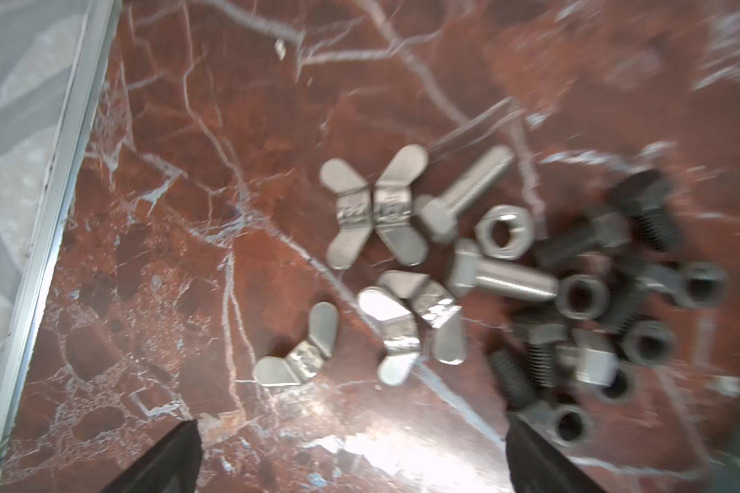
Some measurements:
Query: Viewing this photo on a small screen that starts at the top and scrolls down, which of the silver screw at pixel (509, 279) or the black screw at pixel (641, 193) comes into view last?
[A] the silver screw
[B] the black screw
Result: A
Query: If the black screw at pixel (641, 193) is the target, is a leftward correction in the camera view the wrong move?
[A] no
[B] yes
Result: B
Query: If the photo were rotated 180 degrees, would the black screw at pixel (641, 193) be to the right or left of the silver screw at pixel (509, 279)?
[A] left
[B] right
Result: A
